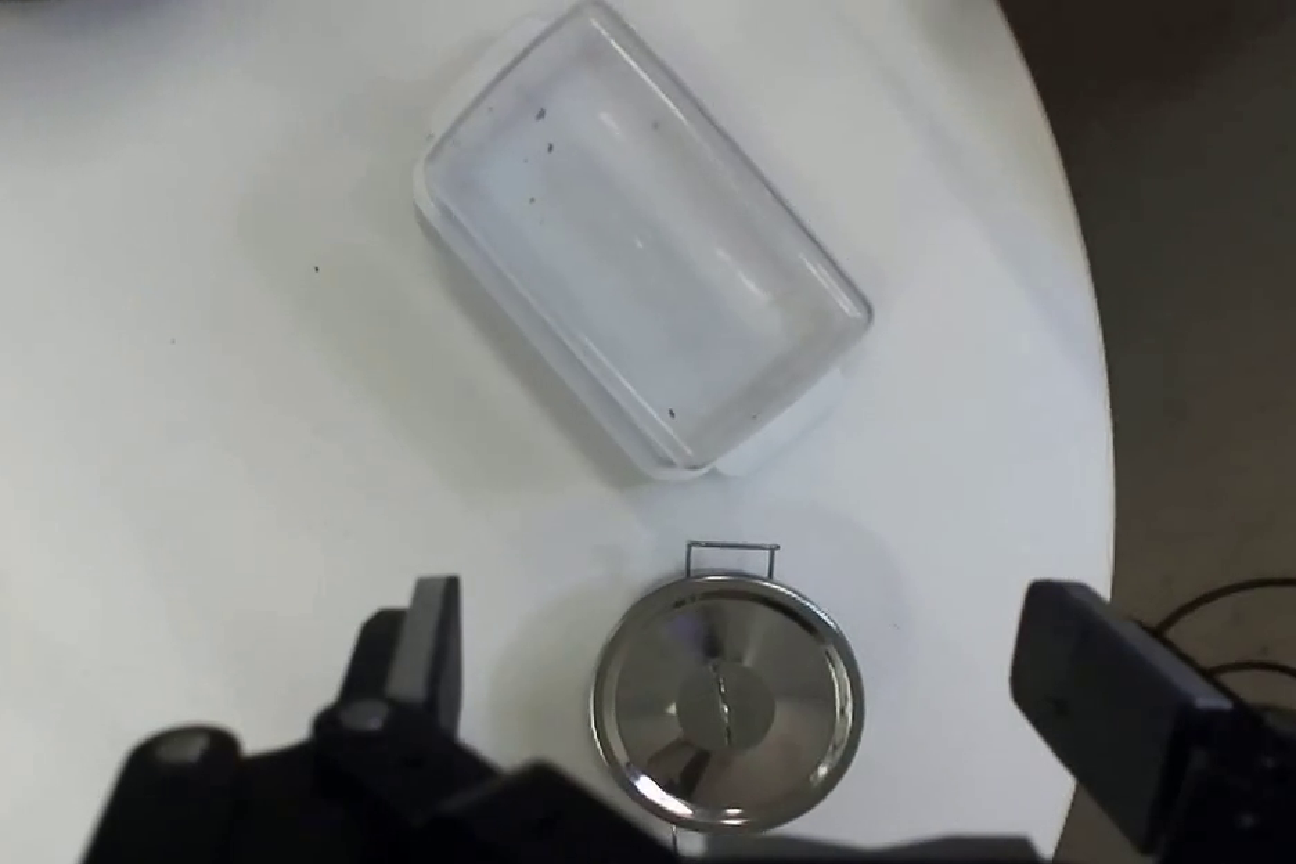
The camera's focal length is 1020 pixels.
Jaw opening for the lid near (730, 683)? approx. 9.8 centimetres
